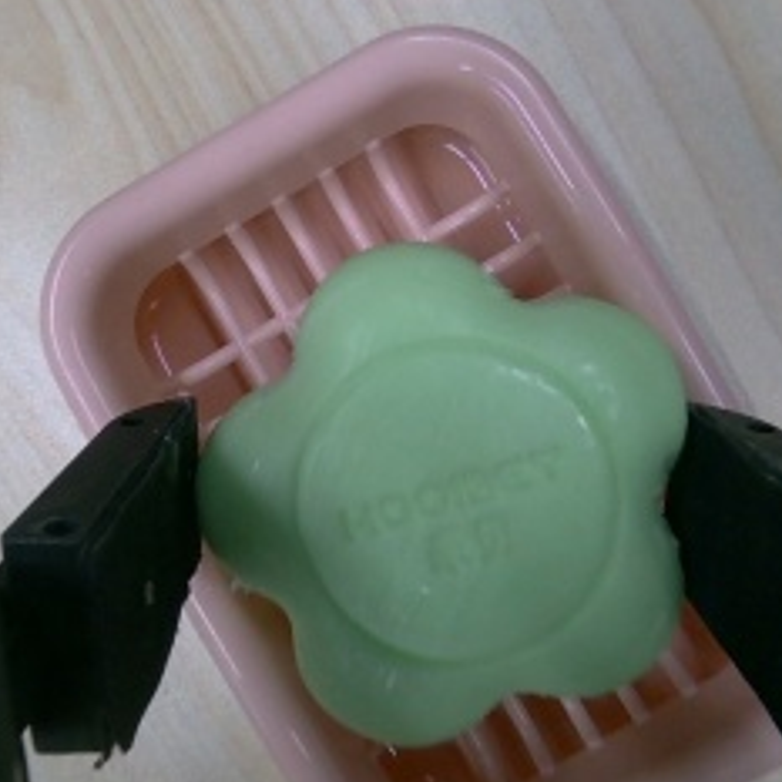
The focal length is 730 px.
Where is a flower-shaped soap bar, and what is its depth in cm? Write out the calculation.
Position in the image: (434, 478)
Endpoints: (435, 740), (445, 250)
Apparent size = sqrt((445 - 435)**2 + (740 - 250)**2) = 490 px
Real size ~ 5.2 cm
Depth = focal length * real size / apparent size = 730 * 5.2 / 490 = 7.7 cm
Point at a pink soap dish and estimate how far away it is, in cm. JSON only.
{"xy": [417, 149], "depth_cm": 11.4}
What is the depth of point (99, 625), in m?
0.066
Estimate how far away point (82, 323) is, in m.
0.109
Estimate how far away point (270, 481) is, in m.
0.077
